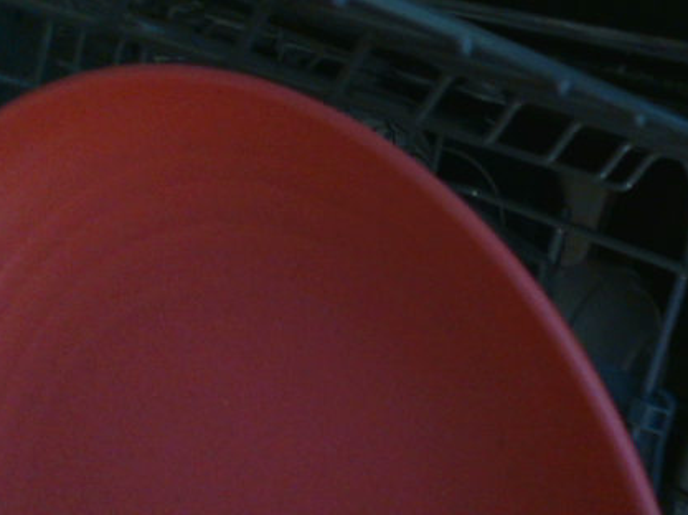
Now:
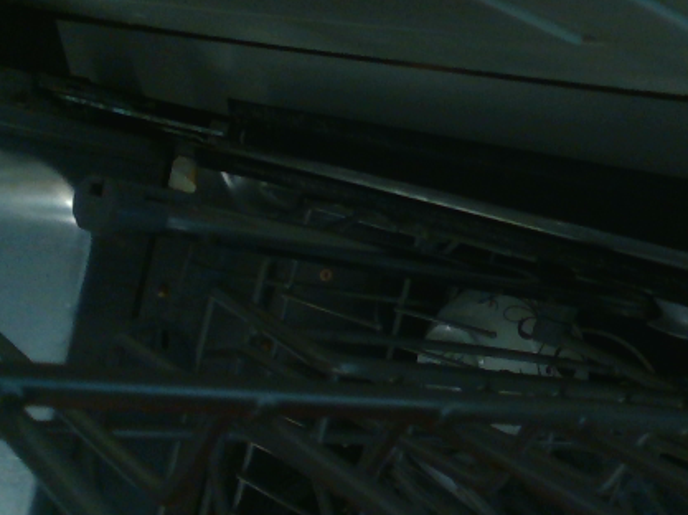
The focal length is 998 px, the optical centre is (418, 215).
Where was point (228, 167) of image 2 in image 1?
out of view
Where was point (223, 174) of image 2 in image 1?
out of view
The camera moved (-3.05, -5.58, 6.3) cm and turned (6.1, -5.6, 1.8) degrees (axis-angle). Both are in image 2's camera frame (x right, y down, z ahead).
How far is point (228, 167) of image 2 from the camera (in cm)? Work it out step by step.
Match in image 1: out of view, so can't triangulate
Depth ≈ 59.4 cm
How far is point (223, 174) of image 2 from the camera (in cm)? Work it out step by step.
Match in image 1: out of view, so can't triangulate
Depth ≈ 61.5 cm
